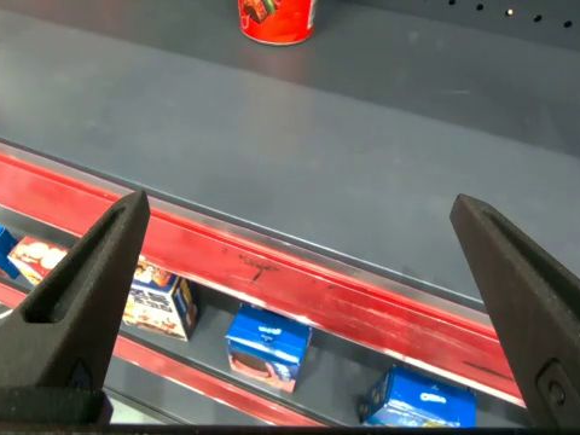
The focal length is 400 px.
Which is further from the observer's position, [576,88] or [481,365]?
[576,88]

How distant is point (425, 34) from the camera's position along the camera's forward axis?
0.368m

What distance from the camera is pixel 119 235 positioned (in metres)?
0.096

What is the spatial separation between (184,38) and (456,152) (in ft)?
0.787

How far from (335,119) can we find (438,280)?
140mm

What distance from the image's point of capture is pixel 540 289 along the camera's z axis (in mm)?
86

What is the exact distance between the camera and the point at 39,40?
1.055 ft

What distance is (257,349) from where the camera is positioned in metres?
0.428

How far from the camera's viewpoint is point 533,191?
280 millimetres

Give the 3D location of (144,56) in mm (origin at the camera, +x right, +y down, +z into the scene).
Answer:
(-119, -132, 318)

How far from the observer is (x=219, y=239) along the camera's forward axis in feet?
0.766

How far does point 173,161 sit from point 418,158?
0.561 ft

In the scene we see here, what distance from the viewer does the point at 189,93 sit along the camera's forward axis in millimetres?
298

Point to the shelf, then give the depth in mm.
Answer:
(375, 133), 295 mm

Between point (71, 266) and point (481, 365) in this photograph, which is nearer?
point (71, 266)

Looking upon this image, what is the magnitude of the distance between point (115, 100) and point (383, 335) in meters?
0.245

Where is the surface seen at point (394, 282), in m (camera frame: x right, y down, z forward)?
(0.057, 0.036, 0.223)
